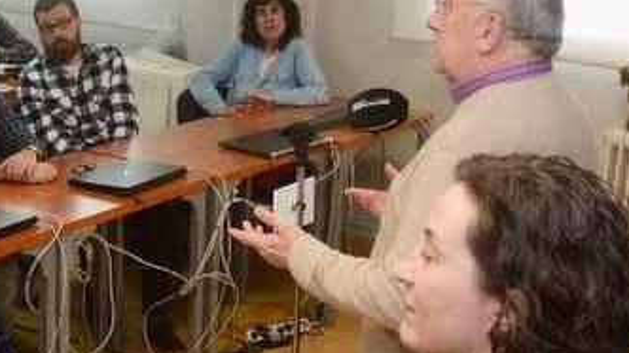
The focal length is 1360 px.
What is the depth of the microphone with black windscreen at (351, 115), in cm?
299.6
